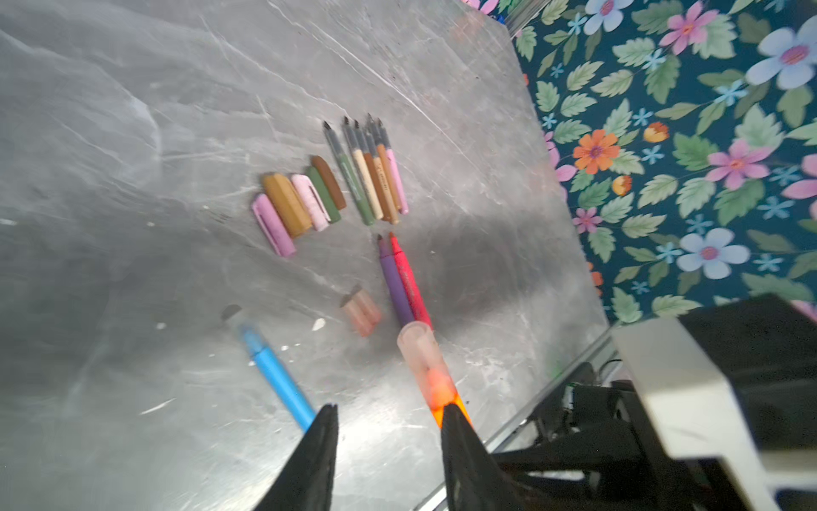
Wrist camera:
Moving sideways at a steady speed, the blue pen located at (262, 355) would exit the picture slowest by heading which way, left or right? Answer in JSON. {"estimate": "right"}
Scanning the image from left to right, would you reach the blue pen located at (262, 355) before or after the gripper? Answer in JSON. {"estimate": "before"}
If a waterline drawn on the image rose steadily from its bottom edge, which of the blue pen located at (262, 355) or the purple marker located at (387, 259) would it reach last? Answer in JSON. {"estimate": "the purple marker"}
